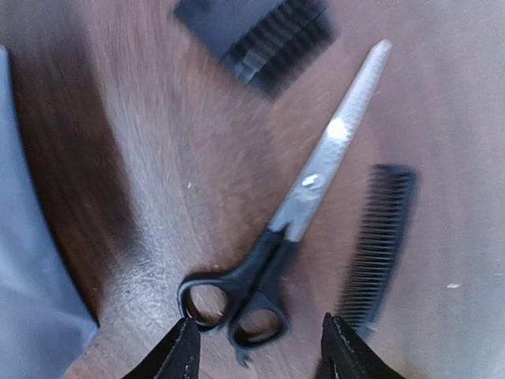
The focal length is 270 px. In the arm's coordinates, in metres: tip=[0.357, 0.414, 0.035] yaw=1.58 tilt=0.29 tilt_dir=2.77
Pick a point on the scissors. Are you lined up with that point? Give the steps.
Scissors: at (251, 286)
Spot straight below the gripper: (256, 310)
Gap right in the image ≈ -0.002 m
Gap up in the image ≈ 0.012 m
Image right, in the arm's axes = (cos(yaw), sin(yaw)) = (cos(1.58), sin(1.58)) = (-0.009, 1.000)
Image up, in the arm's axes = (-sin(yaw), cos(yaw)) = (-1.000, -0.009)
Move = gap right * image right + gap up * image up = -0.002 * (-0.009, 1.000) + 0.012 * (-1.000, -0.009) = (-0.012, -0.002) m
Target = tip + move = (0.357, 0.414) + (-0.012, -0.002) = (0.345, 0.412) m
Length of the move = sqrt((-0.012)^2 + (-0.002)^2) = 0.012 m
Lined up (within 0.02 m)? 0.012 < 0.02, so yes
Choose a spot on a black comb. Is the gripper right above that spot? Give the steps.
Black comb: at (391, 193)
Spot straight below the gripper: (256, 310)
Gap right in the image ≈ 0.061 m
Gap up in the image ≈ 0.047 m
Image right, in the arm's axes = (cos(yaw), sin(yaw)) = (cos(1.58), sin(1.58)) = (-0.009, 1.000)
Image up, in the arm's axes = (-sin(yaw), cos(yaw)) = (-1.000, -0.009)
Move = gap right * image right + gap up * image up = 0.061 * (-0.009, 1.000) + 0.047 * (-1.000, -0.009) = (-0.048, 0.061) m
Target = tip + move = (0.357, 0.414) + (-0.048, 0.061) = (0.309, 0.475) m
Length of the move = sqrt((-0.048)^2 + 0.061^2) = 0.078 m
Lined up (within 0.02 m)? 0.078 >= 0.02, so no
